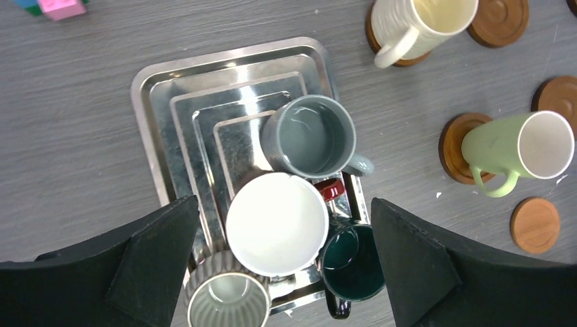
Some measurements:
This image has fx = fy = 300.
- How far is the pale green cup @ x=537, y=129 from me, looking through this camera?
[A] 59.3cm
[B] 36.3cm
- [B] 36.3cm
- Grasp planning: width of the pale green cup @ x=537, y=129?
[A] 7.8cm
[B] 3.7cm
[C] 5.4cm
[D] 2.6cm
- [A] 7.8cm
